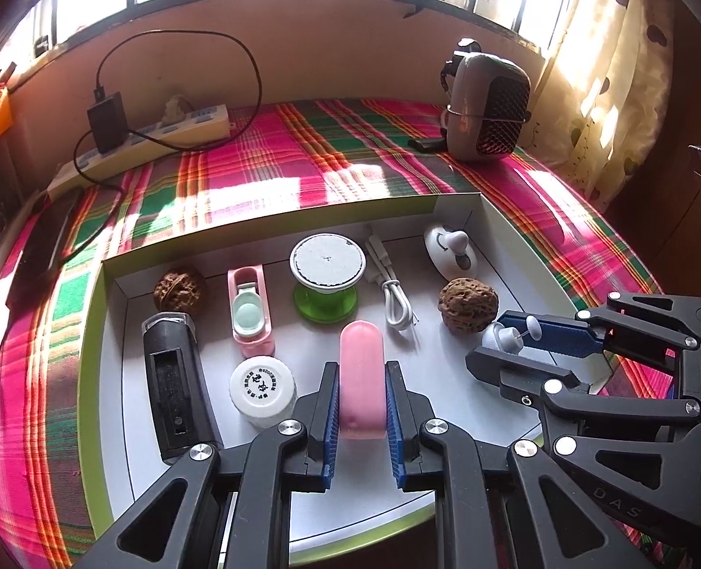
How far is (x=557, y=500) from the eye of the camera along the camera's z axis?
4.3 cm

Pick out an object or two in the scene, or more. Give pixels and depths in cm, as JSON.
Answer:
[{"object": "white bottle cap", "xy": [261, 383], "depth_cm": 10.5}, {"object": "pink capsule", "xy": [362, 377], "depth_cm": 10.5}, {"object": "tray", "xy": [285, 212], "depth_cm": 14.6}]

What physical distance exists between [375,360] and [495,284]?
11.2 centimetres

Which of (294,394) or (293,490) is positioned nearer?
(293,490)

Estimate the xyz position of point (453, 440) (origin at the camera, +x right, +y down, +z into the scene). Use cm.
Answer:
(2.8, 4.3, 6.9)

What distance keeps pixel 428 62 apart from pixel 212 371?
555 mm

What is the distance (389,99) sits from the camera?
1.450 ft

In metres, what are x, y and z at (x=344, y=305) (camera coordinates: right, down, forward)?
(-0.003, 0.011, 0.148)

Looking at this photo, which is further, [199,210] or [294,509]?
[199,210]

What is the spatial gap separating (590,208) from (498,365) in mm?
361

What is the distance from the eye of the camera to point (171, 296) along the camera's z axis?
0.12 meters

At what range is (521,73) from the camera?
0.22 metres

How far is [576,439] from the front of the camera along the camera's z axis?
61 millimetres

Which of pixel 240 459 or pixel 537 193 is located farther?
pixel 537 193

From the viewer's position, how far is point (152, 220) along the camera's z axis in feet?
0.61

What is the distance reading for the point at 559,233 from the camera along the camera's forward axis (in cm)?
23.7

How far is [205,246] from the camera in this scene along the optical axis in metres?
0.14

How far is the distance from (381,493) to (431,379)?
0.06 metres
